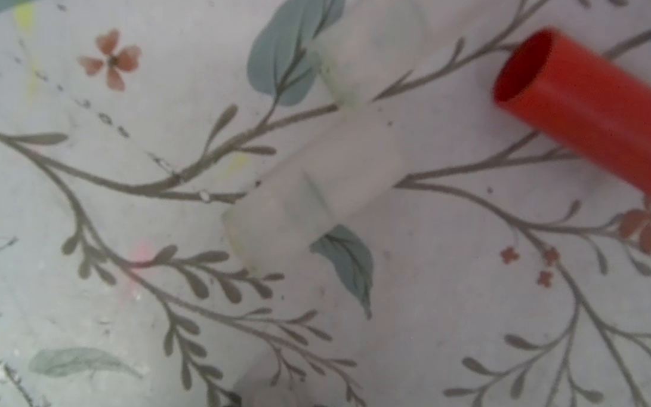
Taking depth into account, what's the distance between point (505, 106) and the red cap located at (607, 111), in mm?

Estimated: 17 millimetres.

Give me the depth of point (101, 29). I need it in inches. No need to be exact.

3 inches, roughly.

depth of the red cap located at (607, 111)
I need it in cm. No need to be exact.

Somewhere near 8 centimetres.

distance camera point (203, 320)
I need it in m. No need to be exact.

Around 0.09 metres.

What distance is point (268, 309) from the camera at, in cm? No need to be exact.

It's 9 centimetres away.

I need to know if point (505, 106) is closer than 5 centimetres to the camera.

No

